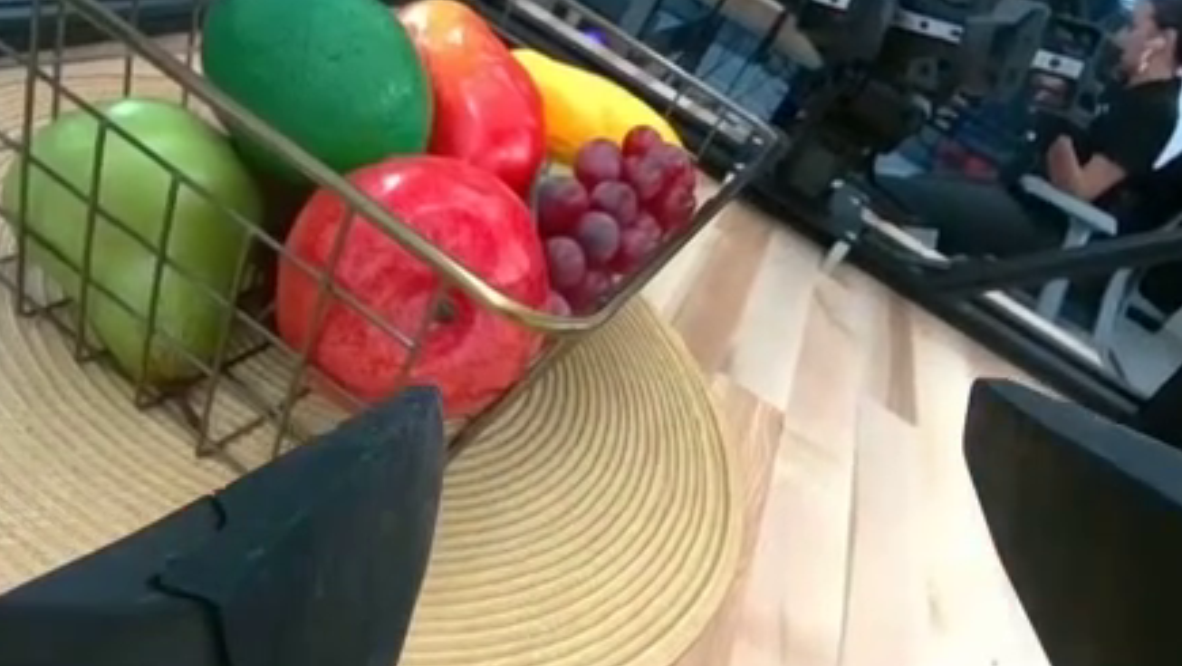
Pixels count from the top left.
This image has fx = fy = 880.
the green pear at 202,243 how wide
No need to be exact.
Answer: The real width of the green pear at 202,243 is roughly 0.07m.
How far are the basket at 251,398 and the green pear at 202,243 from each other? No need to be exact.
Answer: Between the basket at 251,398 and the green pear at 202,243, the distance is 0.06m.
